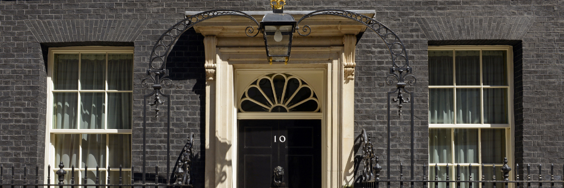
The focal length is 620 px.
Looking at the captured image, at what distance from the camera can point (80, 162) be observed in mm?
8001

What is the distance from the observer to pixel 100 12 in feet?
26.1

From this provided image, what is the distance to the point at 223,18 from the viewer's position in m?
7.39

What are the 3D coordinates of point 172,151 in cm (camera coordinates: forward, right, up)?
(774, -138, -72)

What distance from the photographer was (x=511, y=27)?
7698 mm

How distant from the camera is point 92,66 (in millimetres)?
8146

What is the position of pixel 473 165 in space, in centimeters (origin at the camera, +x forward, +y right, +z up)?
(785, 244, -91)

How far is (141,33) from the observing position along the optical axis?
7.89 metres

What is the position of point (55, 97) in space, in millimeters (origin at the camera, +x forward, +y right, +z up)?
(8124, -2989, -43)

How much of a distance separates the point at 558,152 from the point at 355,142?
8.17ft

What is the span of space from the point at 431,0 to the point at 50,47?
16.4 feet

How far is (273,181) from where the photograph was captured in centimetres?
790

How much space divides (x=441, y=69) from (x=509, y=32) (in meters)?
0.94

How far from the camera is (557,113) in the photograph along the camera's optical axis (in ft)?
24.9

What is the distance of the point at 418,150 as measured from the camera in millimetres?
7636

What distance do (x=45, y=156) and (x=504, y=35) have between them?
19.8 ft

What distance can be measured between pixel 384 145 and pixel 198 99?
2.40 metres

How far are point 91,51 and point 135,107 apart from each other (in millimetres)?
1058
